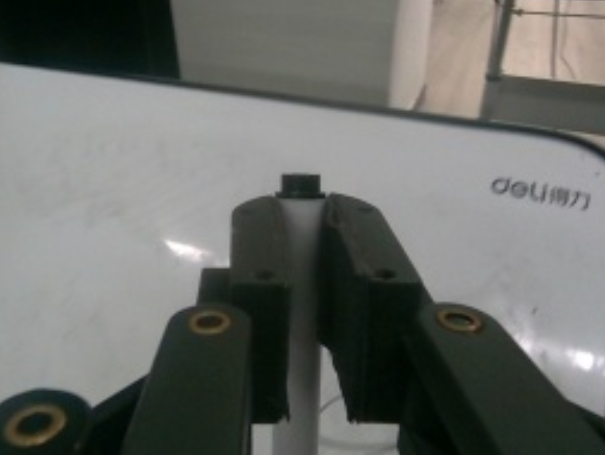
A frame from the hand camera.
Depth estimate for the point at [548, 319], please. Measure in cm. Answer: Roughly 17.1 centimetres
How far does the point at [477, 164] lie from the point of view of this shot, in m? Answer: Roughly 0.189 metres
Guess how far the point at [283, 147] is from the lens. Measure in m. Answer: Roughly 0.209 metres
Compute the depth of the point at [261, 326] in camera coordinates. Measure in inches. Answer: Roughly 3.1 inches
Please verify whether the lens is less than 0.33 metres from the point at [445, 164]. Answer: Yes
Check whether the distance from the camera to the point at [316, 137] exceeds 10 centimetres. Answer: Yes
